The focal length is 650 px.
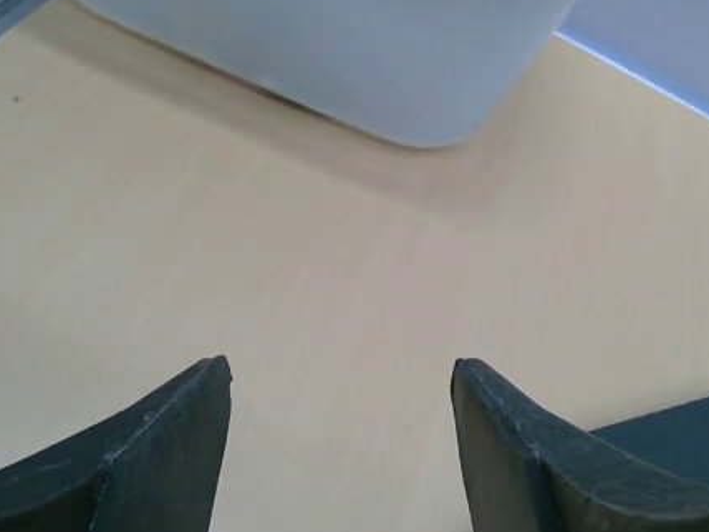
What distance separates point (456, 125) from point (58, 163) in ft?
0.732

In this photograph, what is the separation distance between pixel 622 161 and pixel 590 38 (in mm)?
139

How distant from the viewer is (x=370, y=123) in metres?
0.399

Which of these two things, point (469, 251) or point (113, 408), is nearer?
point (113, 408)

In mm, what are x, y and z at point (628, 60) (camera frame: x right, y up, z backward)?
(239, 179, -568)

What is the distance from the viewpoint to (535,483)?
0.078 metres

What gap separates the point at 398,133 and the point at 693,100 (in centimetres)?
33.0

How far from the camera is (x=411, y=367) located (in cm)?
32.8

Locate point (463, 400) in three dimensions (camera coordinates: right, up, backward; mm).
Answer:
(23, -28, -133)

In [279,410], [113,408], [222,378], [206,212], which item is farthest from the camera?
[206,212]

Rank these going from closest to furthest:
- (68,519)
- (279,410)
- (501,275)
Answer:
1. (68,519)
2. (279,410)
3. (501,275)

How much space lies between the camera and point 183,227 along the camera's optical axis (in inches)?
13.16

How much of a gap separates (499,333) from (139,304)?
190 millimetres

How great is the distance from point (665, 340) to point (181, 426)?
36.4cm

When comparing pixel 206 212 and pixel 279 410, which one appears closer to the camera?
pixel 279 410

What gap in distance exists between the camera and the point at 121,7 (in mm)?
379

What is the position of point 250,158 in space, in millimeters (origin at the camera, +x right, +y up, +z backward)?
(-59, 61, -376)

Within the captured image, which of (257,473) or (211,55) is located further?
(211,55)

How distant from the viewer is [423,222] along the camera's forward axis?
15.31 inches

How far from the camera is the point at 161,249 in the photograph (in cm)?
32.3

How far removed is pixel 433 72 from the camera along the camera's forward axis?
355mm

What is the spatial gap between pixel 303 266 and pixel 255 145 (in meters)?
0.086

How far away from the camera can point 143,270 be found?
0.313m
